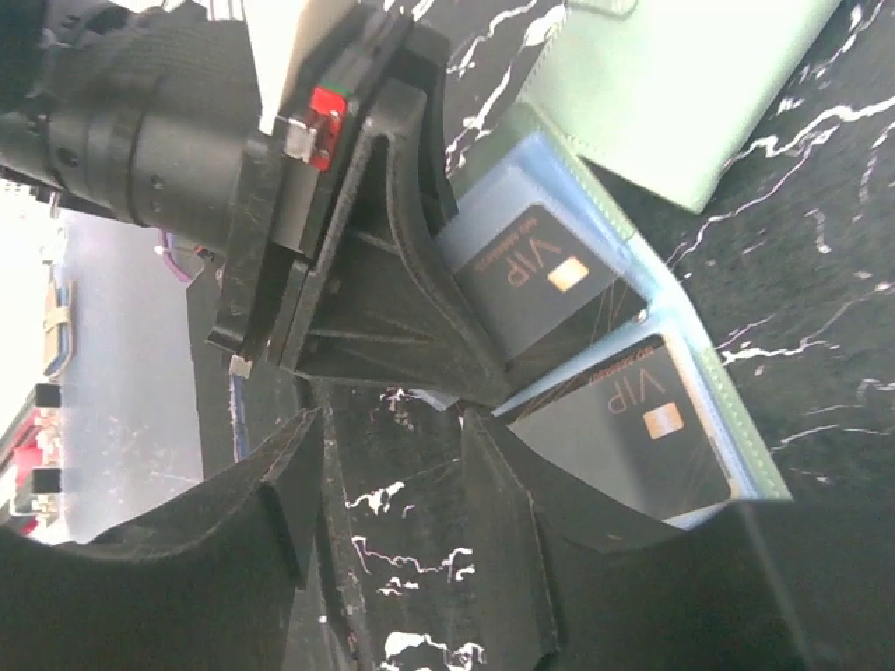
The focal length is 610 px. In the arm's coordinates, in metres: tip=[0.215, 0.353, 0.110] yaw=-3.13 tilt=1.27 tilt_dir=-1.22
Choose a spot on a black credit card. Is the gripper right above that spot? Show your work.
Black credit card: pixel (548, 297)
Where the gripper would land: (582, 438)
Offset right in the image: about 0.005 m (measured parallel to the ground, though from here the point appears left of the landing spot)
Offset up in the image: about 0.045 m
Image right, in the arm's axes = (cos(yaw), sin(yaw)) = (cos(-3.13), sin(-3.13)) = (-1.000, -0.012)
Image up, in the arm's axes = (-sin(yaw), cos(yaw)) = (0.012, -1.000)
Move = offset right * image right + offset up * image up = 0.005 * (-1.000, -0.012) + 0.045 * (0.012, -1.000) = (-0.004, -0.045) m
New position = tip + move = (0.215, 0.353) + (-0.004, -0.045) = (0.211, 0.308) m
Distance to move = sqrt((-0.004)^2 + (-0.045)^2) = 0.045 m
Lined up (within 0.02 m)? 0.045 >= 0.02, so no
